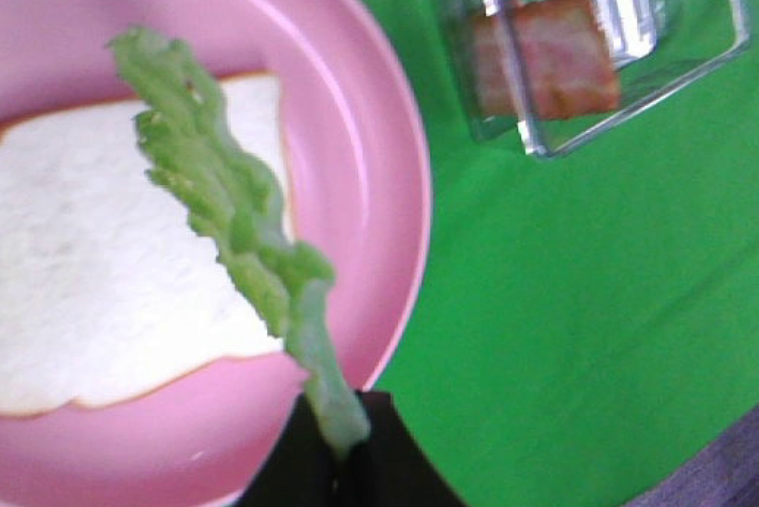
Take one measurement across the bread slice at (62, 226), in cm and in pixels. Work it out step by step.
Real span ≈ 9.9 cm
Endpoints: (27, 118), (119, 400)
Span in pixels = √((119 - 27)² + (400 - 118)²) = 297 px
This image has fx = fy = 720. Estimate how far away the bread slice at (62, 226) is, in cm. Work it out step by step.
Distance = focal length · real span / span in pixels = 720 · 9.9 / 297 = 24.0 cm
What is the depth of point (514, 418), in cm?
37.1
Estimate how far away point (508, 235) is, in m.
0.354
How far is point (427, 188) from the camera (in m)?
0.292
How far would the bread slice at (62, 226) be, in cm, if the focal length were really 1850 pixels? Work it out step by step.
Distance = focal length · real span / span in pixels = 1850 · 9.9 / 297 = 61.7 cm
